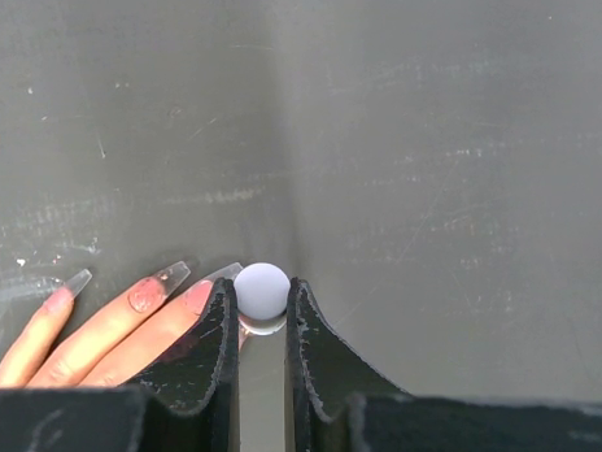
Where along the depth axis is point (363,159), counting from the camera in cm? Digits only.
17.3
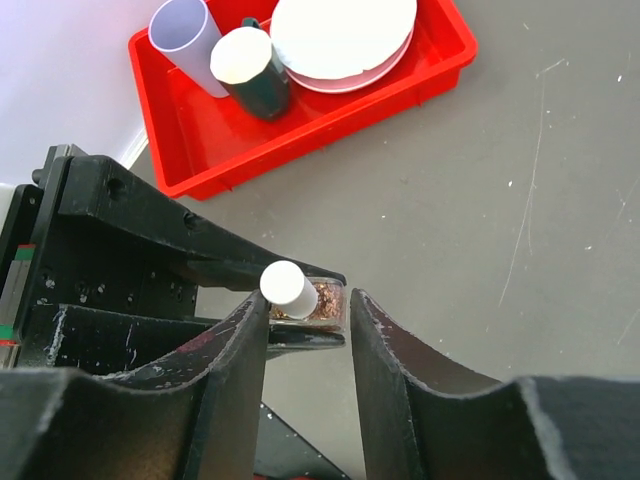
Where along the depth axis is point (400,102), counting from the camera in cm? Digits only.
50.9
